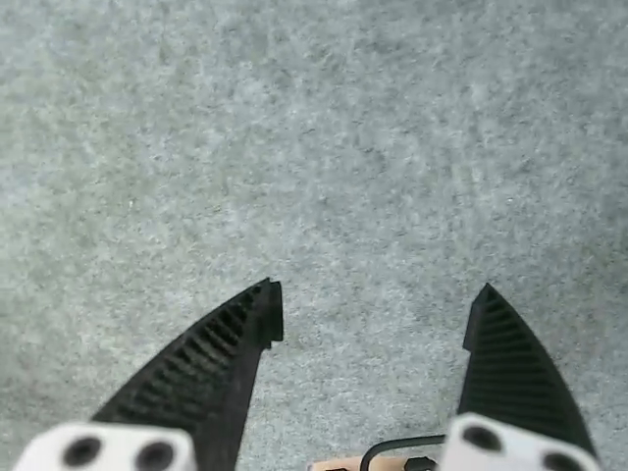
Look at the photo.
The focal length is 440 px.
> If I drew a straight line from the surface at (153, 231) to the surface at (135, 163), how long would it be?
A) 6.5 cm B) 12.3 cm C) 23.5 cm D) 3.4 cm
D
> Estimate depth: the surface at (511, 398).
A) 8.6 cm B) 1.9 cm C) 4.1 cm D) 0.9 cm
A
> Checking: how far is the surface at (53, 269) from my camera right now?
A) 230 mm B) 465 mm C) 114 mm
A
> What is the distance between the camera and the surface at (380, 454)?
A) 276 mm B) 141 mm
A
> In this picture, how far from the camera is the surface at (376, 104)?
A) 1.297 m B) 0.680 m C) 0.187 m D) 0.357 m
C
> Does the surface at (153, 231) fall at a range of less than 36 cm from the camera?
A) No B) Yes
B
